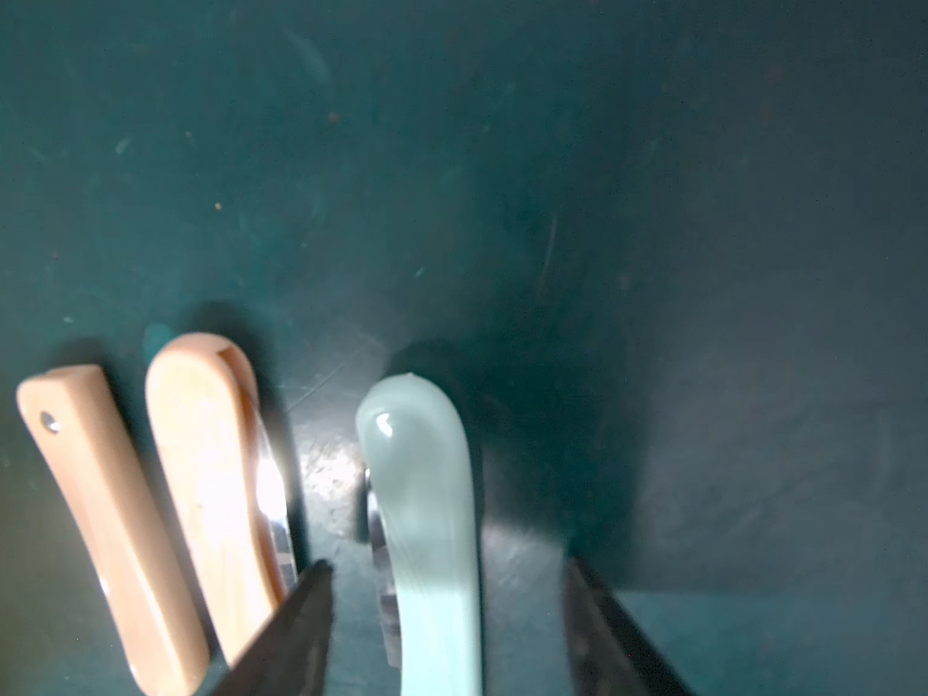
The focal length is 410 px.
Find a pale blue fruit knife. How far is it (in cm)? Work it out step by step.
Location: (414, 474)
Edge pixels: (388, 556), (478, 542)
Size in the image = √((478 - 388)² + (556 - 542)²) = 91 px
Physical size ≈ 2.0 cm
Depth = focal length × physical size / size in the image = 410 × 2.0 / 91 = 9.0 cm
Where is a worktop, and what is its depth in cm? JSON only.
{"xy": [727, 250], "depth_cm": 7.0}
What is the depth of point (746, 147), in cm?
6.6
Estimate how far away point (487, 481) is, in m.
0.092
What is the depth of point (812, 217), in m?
0.067
